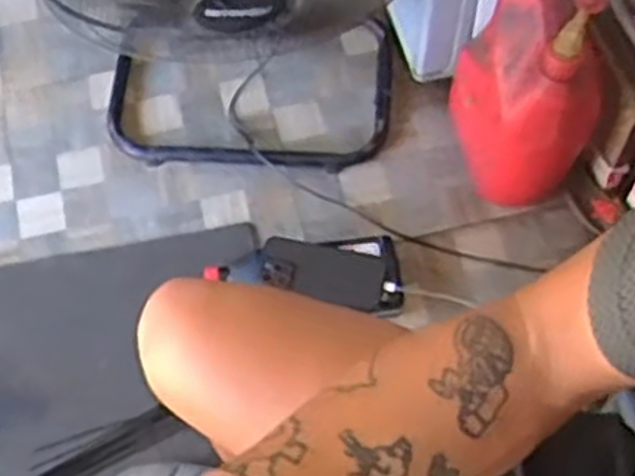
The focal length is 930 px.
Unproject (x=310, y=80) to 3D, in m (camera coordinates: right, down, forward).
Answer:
(-0.011, -0.250, 1.480)

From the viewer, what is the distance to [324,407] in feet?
1.480

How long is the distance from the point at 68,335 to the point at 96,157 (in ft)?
0.967

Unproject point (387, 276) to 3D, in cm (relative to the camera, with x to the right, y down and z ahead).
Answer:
(9.3, 5.2, 123.7)

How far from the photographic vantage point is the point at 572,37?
3.408ft

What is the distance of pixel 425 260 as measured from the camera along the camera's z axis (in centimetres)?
131.2

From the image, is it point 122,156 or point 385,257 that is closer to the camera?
point 385,257

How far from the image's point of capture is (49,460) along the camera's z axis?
3.908 feet

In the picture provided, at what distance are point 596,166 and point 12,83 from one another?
91.1 centimetres

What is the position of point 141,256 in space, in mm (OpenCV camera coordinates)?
(-252, 27, 1322)

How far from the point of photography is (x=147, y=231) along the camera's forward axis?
1346 mm

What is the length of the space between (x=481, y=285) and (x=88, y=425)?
1.858 ft

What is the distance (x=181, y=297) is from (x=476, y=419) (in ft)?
0.979

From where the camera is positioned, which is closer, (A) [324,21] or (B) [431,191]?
(A) [324,21]

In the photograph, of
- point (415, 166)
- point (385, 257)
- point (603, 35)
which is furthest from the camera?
point (415, 166)

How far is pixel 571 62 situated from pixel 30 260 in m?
0.784

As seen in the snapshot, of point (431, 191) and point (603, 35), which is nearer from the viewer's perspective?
point (603, 35)

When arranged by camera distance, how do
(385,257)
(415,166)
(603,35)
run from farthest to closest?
(415,166) > (385,257) > (603,35)

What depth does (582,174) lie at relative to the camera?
1326mm

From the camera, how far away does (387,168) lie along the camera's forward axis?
138.1cm

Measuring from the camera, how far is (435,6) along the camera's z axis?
1287mm

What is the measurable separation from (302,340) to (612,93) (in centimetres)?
69.0

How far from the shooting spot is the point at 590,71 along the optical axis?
3.560 ft
